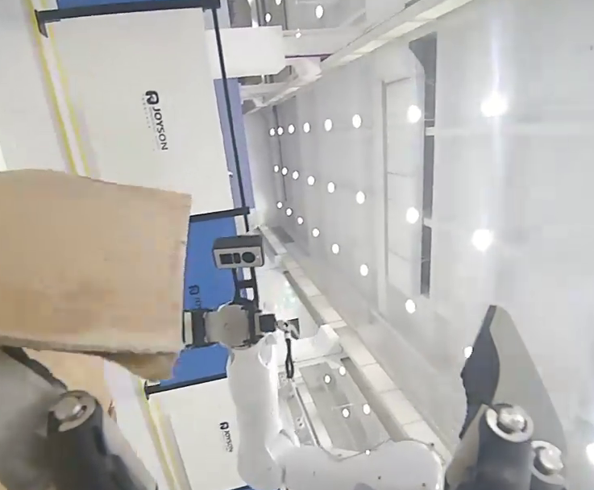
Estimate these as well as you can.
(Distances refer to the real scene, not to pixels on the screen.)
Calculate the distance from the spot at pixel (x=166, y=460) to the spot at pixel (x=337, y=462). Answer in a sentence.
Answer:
I get 11.7 feet.
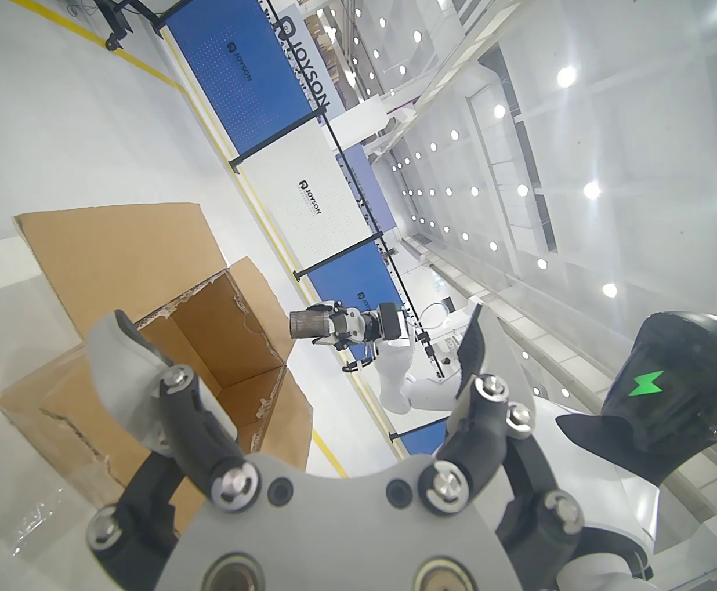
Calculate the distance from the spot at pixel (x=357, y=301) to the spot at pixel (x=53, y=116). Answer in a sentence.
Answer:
I get 9.5 feet.
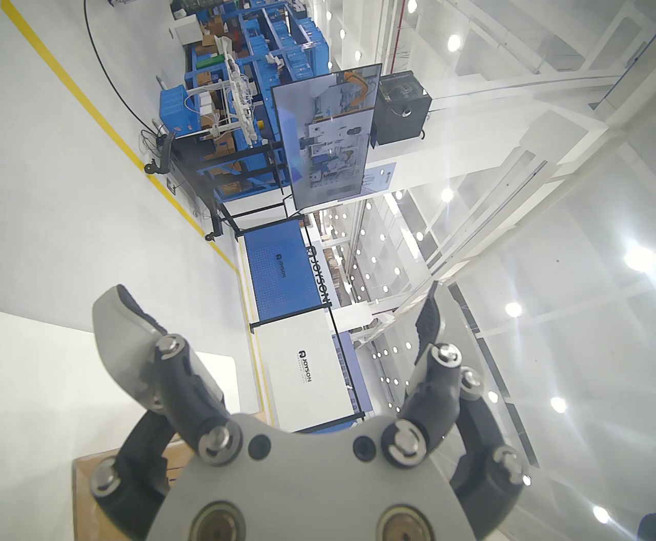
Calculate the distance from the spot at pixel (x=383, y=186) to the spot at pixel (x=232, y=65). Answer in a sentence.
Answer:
I get 7.8 feet.
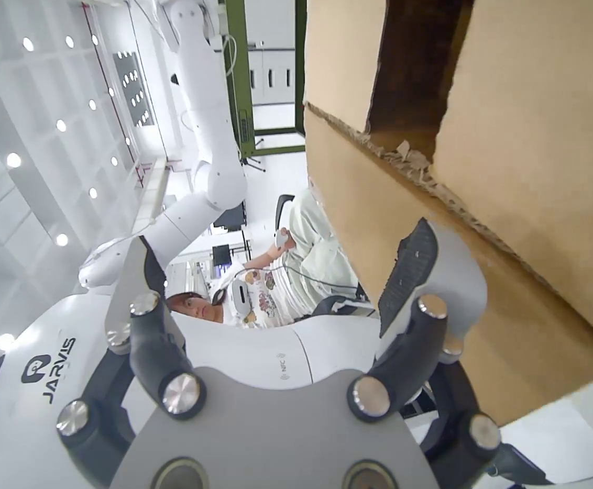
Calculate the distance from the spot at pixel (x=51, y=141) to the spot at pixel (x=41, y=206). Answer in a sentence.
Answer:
I get 4.0 feet.
